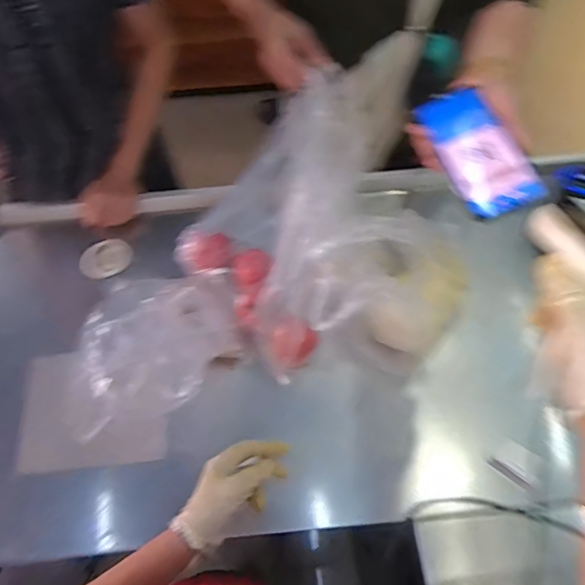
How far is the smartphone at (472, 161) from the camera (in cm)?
52.6
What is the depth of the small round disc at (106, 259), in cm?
79.5
